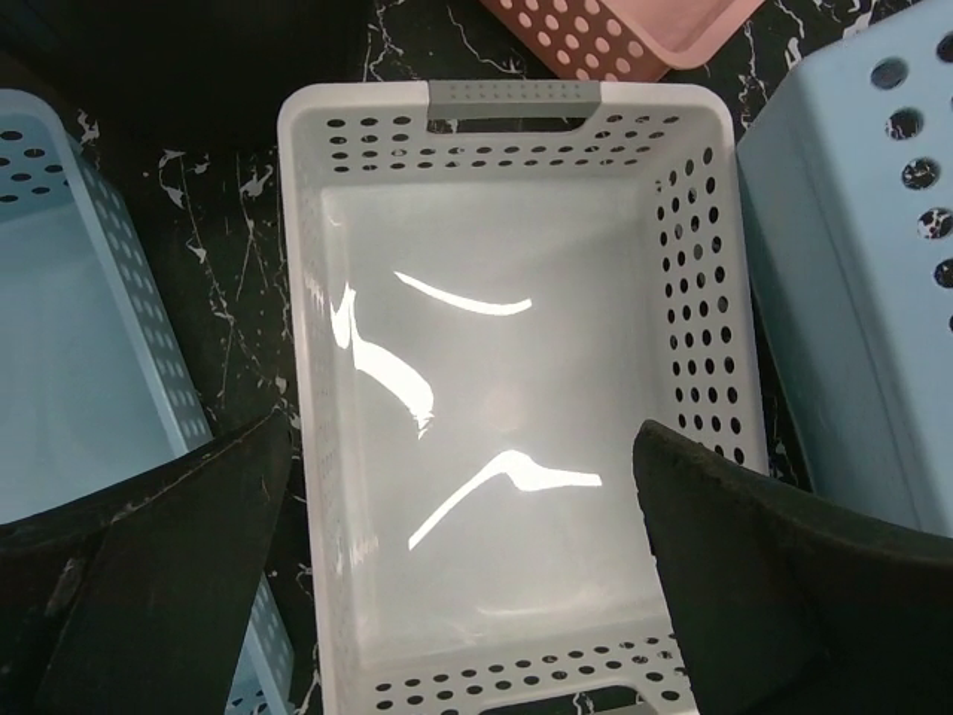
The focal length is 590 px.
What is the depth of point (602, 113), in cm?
27.6
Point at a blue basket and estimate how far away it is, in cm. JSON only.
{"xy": [845, 157], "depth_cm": 20.9}
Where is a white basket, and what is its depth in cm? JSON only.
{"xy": [508, 297], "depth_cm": 33.8}
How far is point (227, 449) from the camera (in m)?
0.12
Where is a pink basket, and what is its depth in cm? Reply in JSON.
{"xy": [630, 40], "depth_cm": 27.4}
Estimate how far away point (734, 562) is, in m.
0.09
